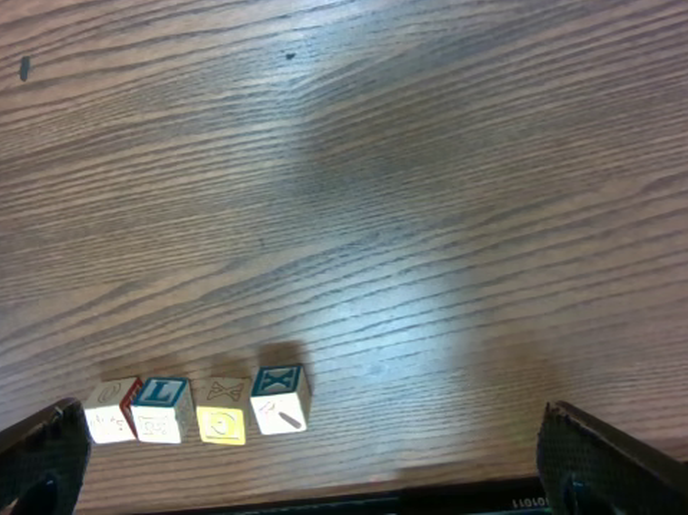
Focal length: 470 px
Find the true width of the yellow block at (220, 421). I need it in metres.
0.030 metres

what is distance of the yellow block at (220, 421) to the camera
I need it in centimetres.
29.4 centimetres

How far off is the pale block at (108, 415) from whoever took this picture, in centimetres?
30.2 centimetres

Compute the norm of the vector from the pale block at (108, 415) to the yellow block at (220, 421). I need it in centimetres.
7.5 centimetres

